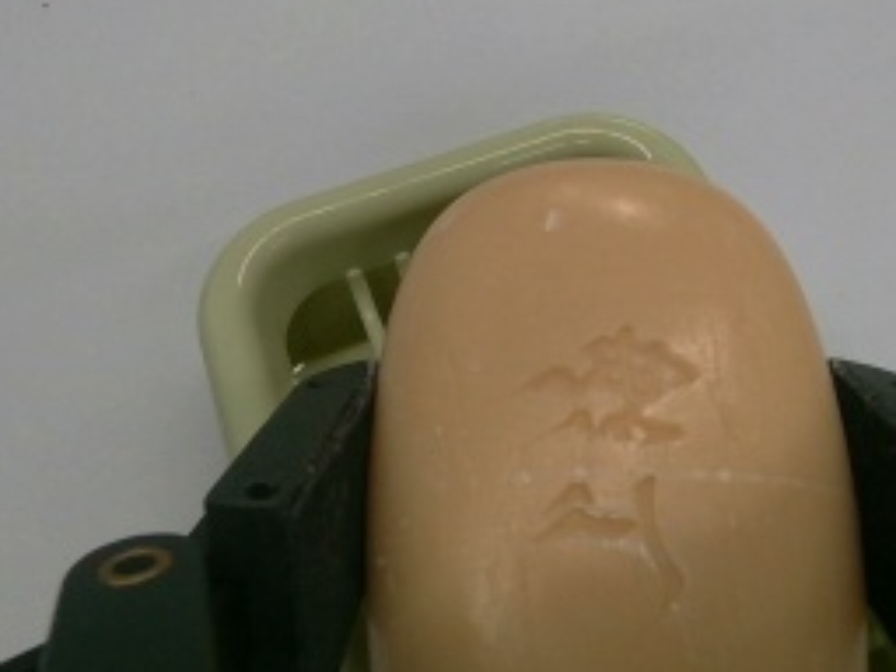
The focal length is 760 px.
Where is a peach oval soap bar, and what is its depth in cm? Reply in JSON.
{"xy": [617, 628], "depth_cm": 6.6}
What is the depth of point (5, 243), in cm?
16.0
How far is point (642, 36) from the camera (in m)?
0.185
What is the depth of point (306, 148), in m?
0.171
